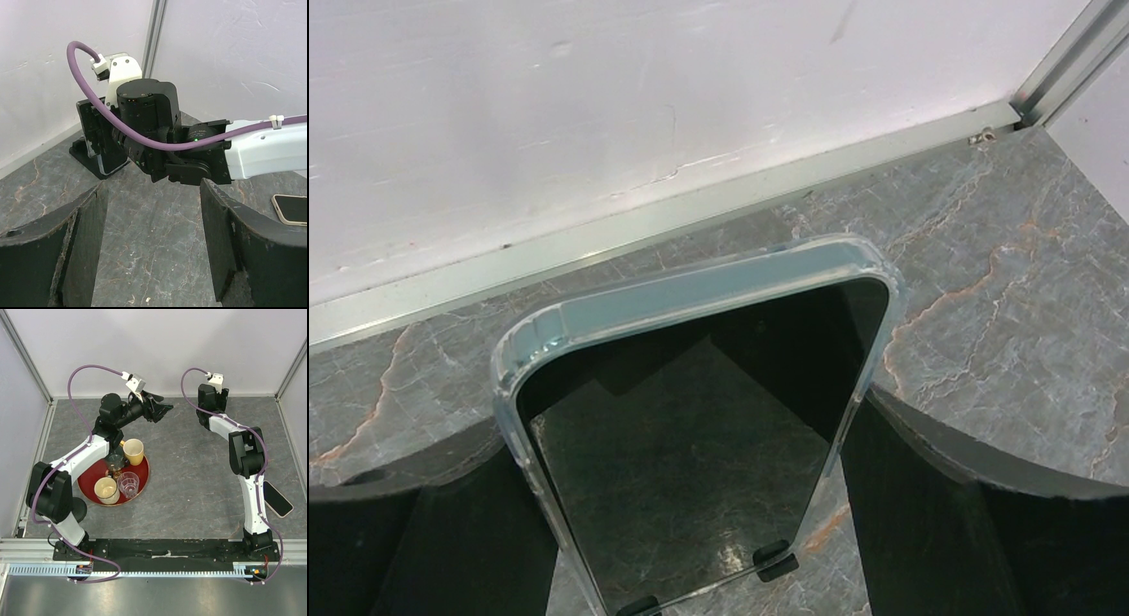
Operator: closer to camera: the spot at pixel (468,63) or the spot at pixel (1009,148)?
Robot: spot at pixel (468,63)
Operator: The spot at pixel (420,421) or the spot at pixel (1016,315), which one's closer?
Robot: spot at pixel (420,421)
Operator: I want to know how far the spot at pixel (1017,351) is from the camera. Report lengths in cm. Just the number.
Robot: 27.7
